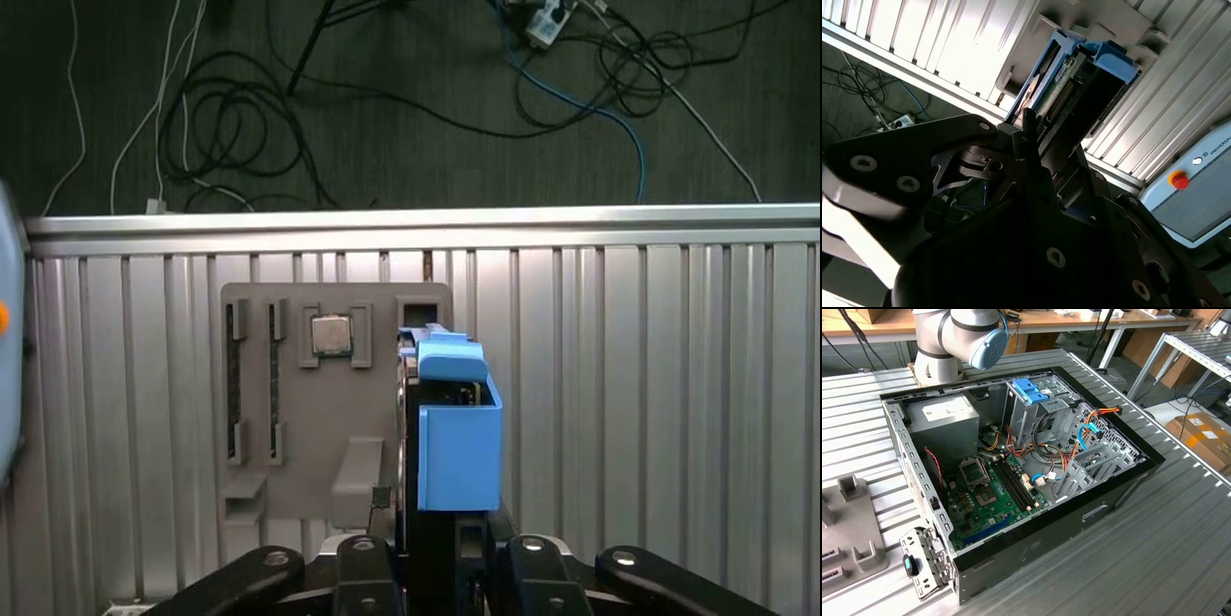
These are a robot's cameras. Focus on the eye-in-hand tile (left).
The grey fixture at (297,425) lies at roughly 46.5 cm from the camera.
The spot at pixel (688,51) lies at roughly 129.1 cm from the camera.
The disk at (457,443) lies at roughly 11.3 cm from the camera.
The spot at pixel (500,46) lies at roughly 129.4 cm from the camera.
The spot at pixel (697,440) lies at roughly 47.5 cm from the camera.
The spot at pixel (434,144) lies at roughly 130.1 cm from the camera.
